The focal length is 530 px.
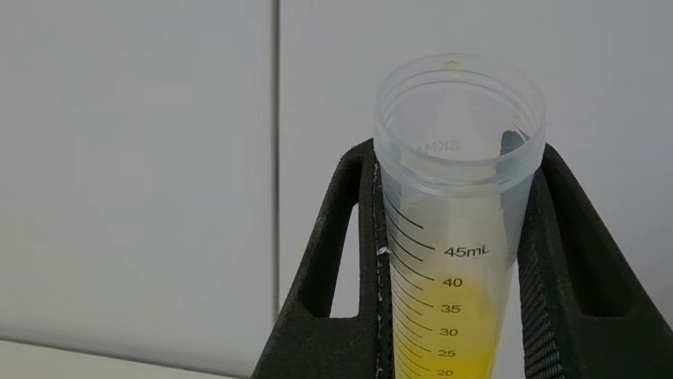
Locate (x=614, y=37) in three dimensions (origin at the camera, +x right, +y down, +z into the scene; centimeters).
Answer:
(14.7, -8.0, 26.3)

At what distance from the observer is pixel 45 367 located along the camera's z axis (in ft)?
1.417

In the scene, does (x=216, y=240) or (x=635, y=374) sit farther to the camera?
(x=216, y=240)

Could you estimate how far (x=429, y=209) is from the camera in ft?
0.335

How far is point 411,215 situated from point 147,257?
1.086 ft

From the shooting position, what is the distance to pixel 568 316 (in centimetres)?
7.8

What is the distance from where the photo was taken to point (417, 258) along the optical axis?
0.367 feet

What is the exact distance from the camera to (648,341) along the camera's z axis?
0.072m

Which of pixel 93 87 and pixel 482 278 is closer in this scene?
pixel 482 278

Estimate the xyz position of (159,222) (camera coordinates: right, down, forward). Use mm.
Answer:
(-119, 22, 381)

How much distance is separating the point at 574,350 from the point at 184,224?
334 mm

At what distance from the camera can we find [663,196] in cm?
29.9

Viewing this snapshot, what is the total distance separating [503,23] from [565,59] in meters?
0.040

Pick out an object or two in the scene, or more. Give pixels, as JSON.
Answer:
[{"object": "clear plastic tube", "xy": [457, 237]}]

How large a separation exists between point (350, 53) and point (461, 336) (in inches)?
8.07

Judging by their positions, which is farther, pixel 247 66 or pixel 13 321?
pixel 13 321

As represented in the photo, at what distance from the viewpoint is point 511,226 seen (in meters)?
0.107

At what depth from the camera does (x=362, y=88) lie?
30.4 cm
